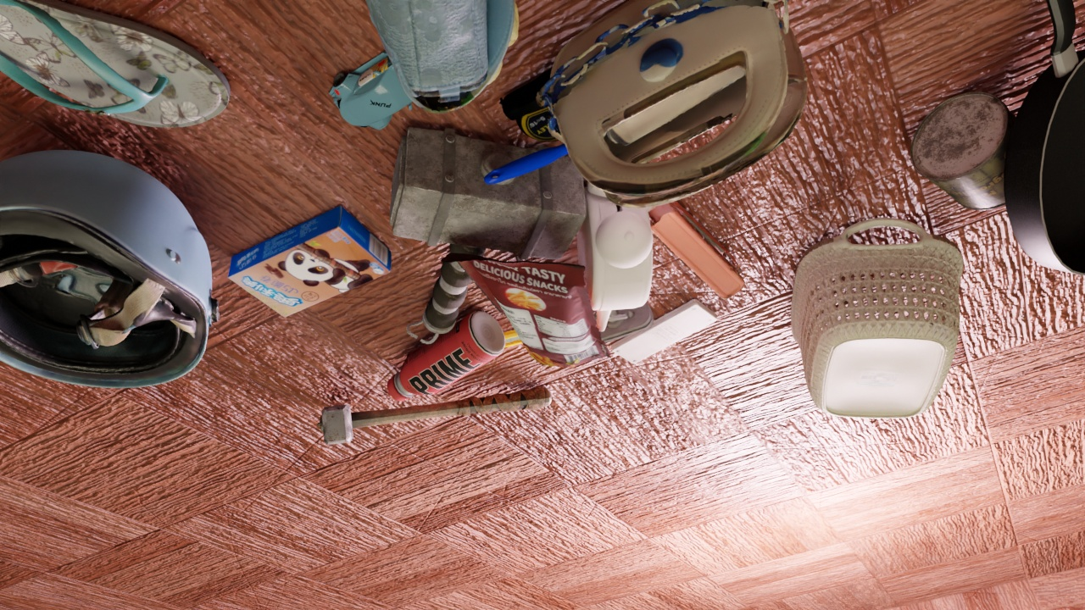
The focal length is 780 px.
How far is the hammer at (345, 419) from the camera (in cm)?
107.4
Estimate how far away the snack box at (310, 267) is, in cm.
83.6
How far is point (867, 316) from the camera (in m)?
0.854
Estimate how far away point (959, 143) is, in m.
0.703
